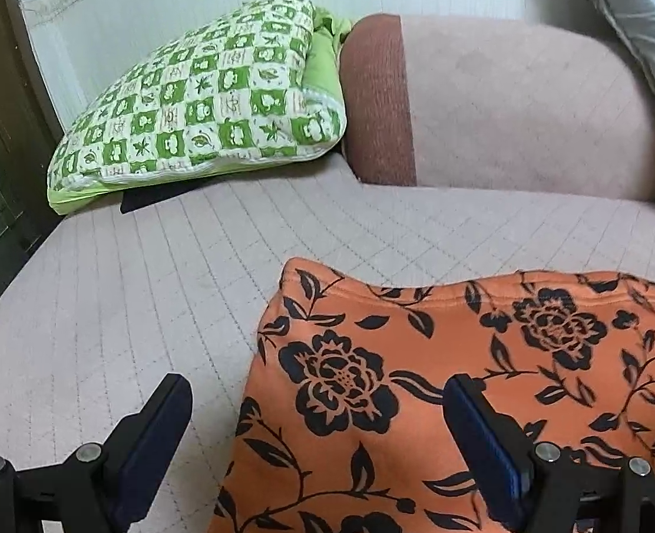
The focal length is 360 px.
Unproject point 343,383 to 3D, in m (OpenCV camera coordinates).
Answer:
(0.010, 0.072, 0.218)

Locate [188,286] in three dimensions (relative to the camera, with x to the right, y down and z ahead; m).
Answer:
(-0.143, 0.020, 0.357)

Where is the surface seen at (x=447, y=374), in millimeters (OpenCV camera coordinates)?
(77, 68, 217)

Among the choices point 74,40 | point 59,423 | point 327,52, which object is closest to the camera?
point 59,423

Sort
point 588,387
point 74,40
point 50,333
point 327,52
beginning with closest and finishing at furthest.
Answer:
point 588,387 < point 50,333 < point 327,52 < point 74,40

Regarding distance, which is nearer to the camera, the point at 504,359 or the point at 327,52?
the point at 504,359

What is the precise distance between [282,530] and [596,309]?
27.4 centimetres

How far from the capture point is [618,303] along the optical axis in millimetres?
227

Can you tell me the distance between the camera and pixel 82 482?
0.06m

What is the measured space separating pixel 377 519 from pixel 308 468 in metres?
0.05

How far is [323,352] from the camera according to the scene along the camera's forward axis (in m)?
0.24

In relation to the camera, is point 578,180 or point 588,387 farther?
point 578,180

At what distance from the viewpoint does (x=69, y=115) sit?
0.80m

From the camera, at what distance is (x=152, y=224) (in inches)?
17.77

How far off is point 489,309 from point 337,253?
0.17 m

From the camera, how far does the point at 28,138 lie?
0.70 meters

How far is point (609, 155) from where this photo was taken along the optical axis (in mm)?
373

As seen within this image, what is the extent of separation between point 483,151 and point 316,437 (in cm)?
40.3

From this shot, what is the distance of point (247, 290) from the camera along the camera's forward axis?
340 mm

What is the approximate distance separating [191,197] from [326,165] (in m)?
0.20

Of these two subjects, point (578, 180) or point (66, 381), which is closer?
point (66, 381)

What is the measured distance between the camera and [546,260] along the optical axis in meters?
0.32

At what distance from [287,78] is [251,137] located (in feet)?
0.29
